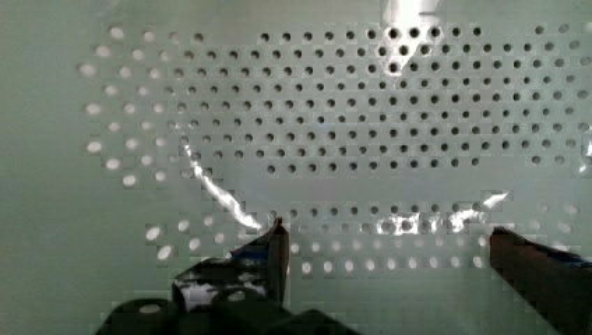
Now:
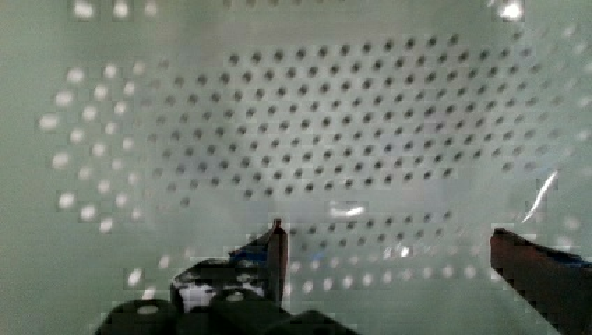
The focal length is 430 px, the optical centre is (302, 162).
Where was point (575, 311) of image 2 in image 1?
on the gripper
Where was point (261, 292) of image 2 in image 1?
on the gripper
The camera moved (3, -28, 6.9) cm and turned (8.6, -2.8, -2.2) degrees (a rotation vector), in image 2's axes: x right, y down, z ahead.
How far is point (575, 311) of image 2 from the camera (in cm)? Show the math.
Same point in image 1: it moves with the camera, so can't triangulate
Estimated depth ≈ 12.0 cm
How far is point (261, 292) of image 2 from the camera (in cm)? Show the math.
Same point in image 1: it moves with the camera, so can't triangulate
Estimated depth ≈ 10.9 cm
